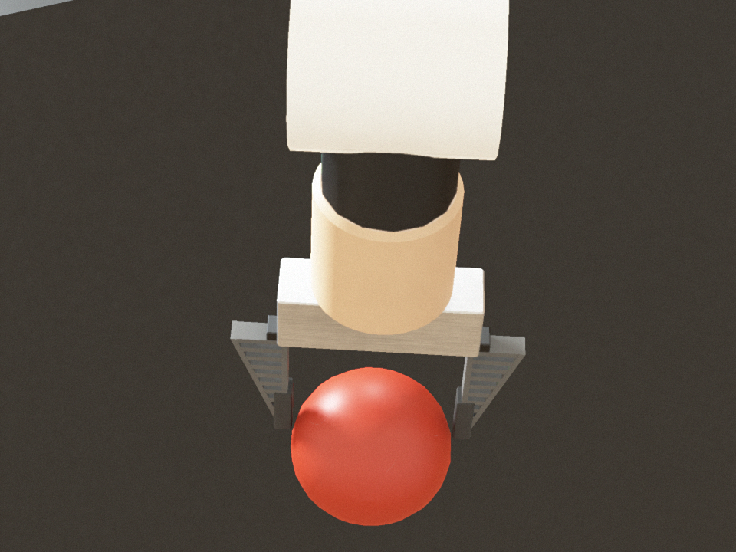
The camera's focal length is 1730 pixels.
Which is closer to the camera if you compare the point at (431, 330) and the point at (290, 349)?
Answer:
the point at (431, 330)
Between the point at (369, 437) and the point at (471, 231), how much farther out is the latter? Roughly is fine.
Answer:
517 millimeters
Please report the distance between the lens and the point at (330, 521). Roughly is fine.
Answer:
1607 millimeters
